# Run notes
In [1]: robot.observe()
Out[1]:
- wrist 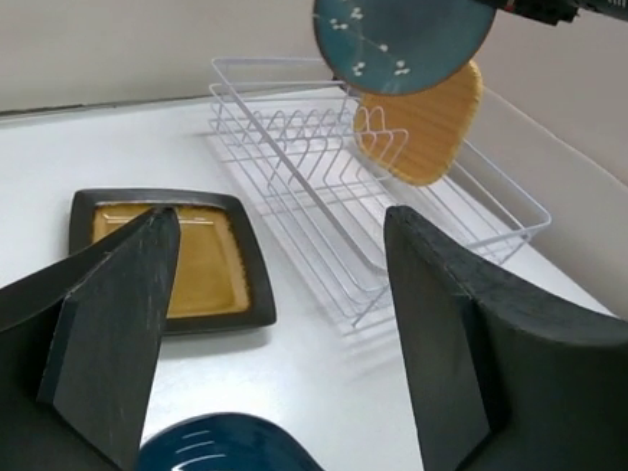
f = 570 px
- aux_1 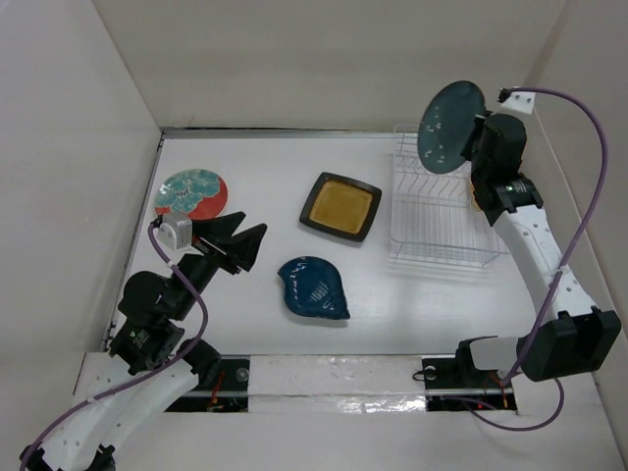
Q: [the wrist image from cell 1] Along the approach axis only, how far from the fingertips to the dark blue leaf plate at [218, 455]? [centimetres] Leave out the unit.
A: 0.6
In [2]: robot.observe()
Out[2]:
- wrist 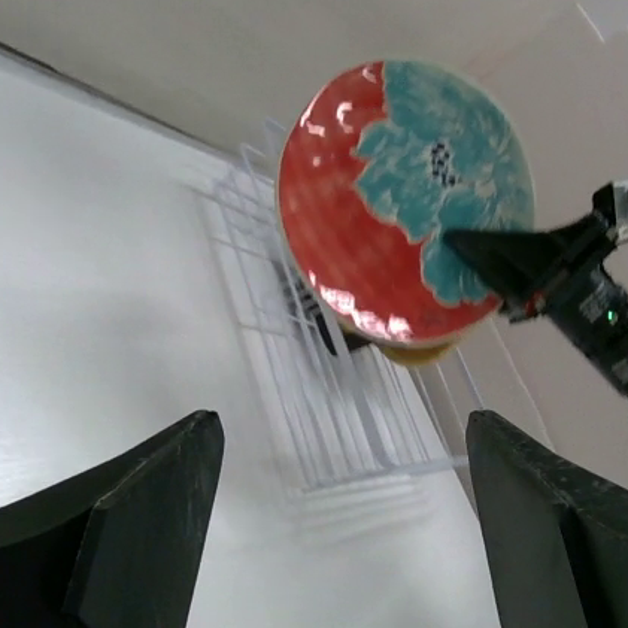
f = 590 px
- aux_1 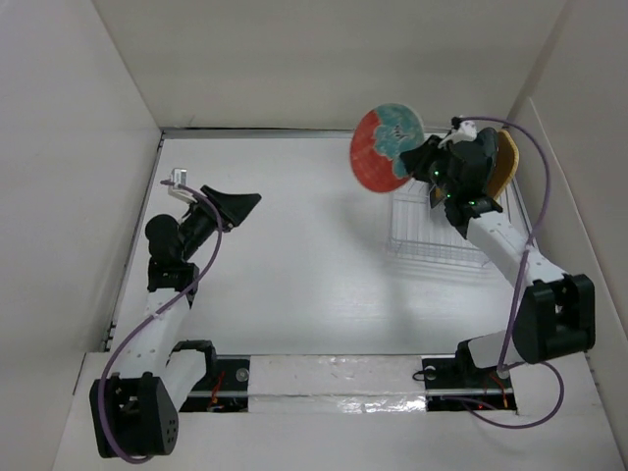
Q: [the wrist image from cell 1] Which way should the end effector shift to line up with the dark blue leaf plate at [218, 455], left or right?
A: left
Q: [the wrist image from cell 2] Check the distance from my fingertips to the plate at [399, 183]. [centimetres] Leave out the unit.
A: 33.8
